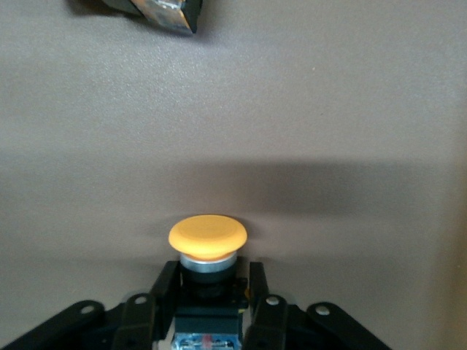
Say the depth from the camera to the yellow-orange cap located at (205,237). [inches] Around 5.3in
